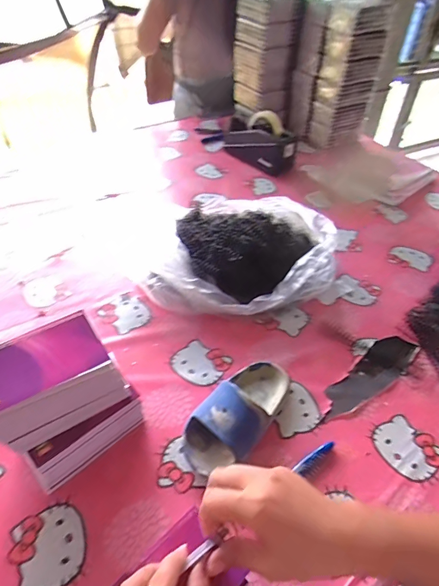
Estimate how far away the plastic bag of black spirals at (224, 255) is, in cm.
70.0
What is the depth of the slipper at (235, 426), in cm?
49.7
